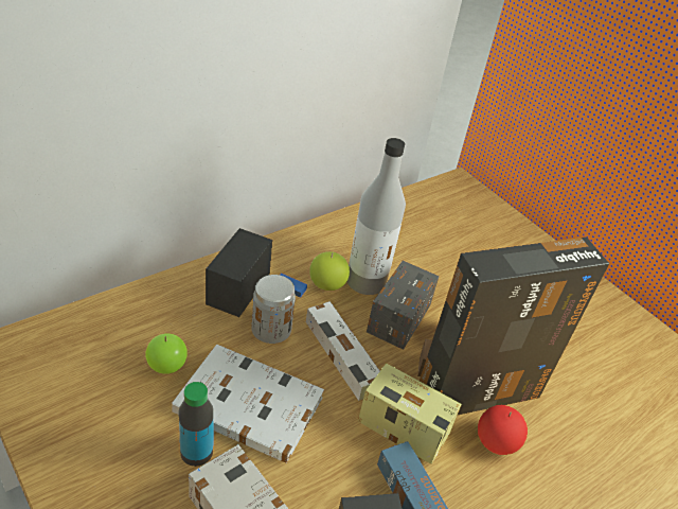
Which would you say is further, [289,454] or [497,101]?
[497,101]

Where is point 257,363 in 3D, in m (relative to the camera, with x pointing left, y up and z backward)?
(0.127, -0.170, -1.088)

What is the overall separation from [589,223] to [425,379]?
53.7 centimetres

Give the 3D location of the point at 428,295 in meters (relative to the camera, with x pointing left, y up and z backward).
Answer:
(-0.153, -0.070, -1.184)

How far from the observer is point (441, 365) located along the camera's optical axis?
1009 millimetres

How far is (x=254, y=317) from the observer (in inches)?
44.20

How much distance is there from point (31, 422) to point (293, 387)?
37.7 centimetres

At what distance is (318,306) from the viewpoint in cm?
117.6

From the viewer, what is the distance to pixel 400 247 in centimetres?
137.5

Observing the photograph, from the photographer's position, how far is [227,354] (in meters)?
1.093

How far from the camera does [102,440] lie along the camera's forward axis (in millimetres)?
977

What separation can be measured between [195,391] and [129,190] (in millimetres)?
515

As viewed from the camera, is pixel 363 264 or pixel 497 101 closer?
pixel 363 264

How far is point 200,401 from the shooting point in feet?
2.899

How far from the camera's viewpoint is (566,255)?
3.076ft

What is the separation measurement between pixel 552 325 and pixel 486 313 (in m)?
0.132

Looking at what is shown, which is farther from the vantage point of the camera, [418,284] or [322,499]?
[418,284]
